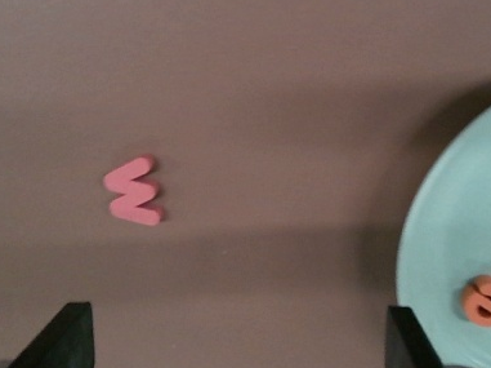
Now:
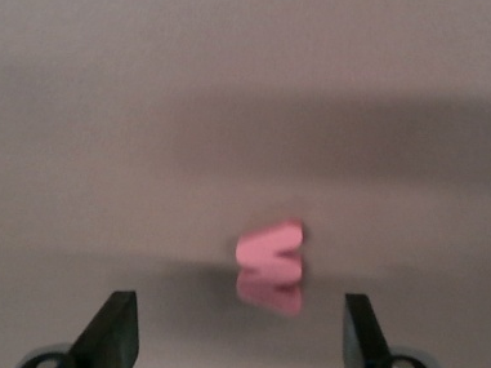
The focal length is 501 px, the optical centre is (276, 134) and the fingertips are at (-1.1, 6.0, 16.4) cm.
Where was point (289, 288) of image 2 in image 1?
[147, 205]
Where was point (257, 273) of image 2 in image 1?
[121, 195]
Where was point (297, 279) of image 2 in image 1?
[152, 198]
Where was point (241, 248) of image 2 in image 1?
[108, 177]
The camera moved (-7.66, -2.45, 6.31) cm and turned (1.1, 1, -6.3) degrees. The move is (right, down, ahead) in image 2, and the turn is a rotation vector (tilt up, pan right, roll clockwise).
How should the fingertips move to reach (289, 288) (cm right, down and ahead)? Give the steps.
Same point in image 1: (147, 205)
Lens distortion: small
Without the rotation = (147, 205) rotated by (-1.1, -1, 6.3) degrees = (130, 200)
Disparity in x = 130 - 289 = -159 px
Pixels from centre = 130 - 276 = -146 px
Depth = (focal length × move right - pixels from centre × move ahead) / disparity = (501 × (-7.66) - (-146) × 6.31) / (-159) = (-3837.66 - (-921.26)) / (-159) = -2916.4 / (-159) = 18.3 cm
Right of the camera = (x - centre x) × depth / focal length = (289 - 276) × 18.3 / 501 = 0.5 cm
Down from the camera = (y - centre y) × depth / focal length = (288 - 134) × 18.3 / 501 = 5.6 cm
From the fingertips = (right, down, depth) - fingertips = (0.5, 5.6, 18.3) - (-1.1, 6.0, 16.4) = (1.6, -0.4, 1.9) cm
Is that point where the fingertips would close? no
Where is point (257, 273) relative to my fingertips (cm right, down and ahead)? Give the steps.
Same point in image 1: (121, 195)
Lens distortion: small
Without the rotation = (121, 195) rotated by (-1.1, -1, 6.3) degrees = (105, 187)
Disparity in x = 105 - 257 = -152 px
Pixels from centre = 105 - 276 = -171 px
Depth = (focal length × move right - pixels from centre × move ahead) / disparity = (501 × (-7.66) - (-171) × 6.31) / (-152) = (-3837.66 - (-1079.01)) / (-152) = -2758.65 / (-152) = 18.1 cm
Right of the camera = (x - centre x) × depth / focal length = (257 - 276) × 18.1 / 501 = -0.7 cm
Down from the camera = (y - centre y) × depth / focal length = (273 - 134) × 18.1 / 501 = 5.0 cm
From the fingertips = (right, down, depth) - fingertips = (-0.7, 5.0, 18.1) - (-1.1, 6.0, 16.4) = (0.4, -1.0, 1.7) cm
Is that point where the fingertips would close? no
